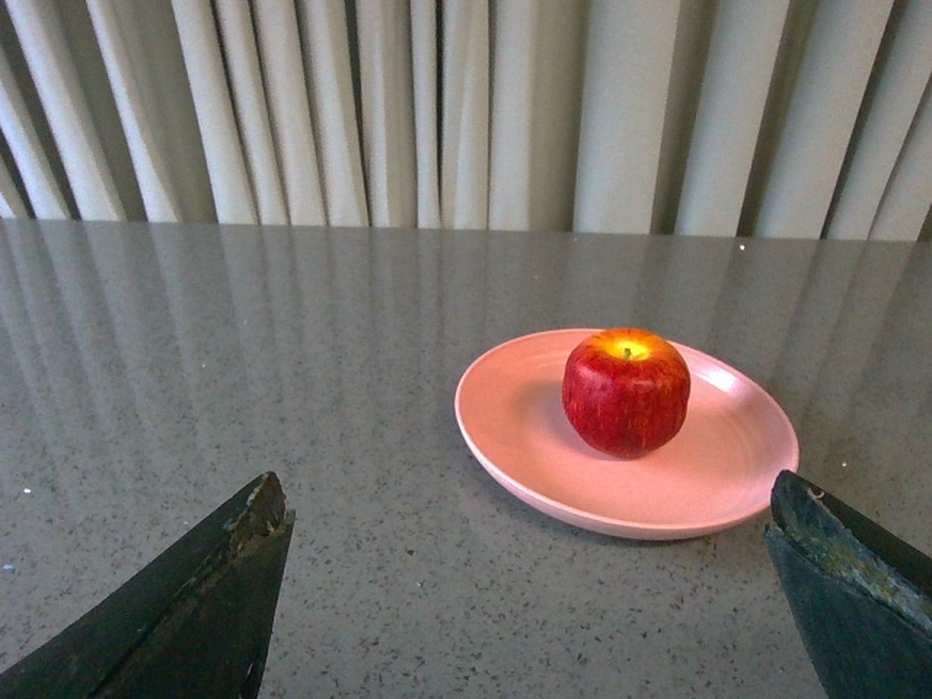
Of two statements, 'the apple is left of the centre' and 'the apple is right of the centre', which is true, the second or the first?
A: the first
B: the second
=> B
With 12 o'clock as straight ahead, which is closer to the direction of the apple for a viewer at the camera looking where it looks: 9 o'clock or 3 o'clock?
A: 9 o'clock
B: 3 o'clock
=> B
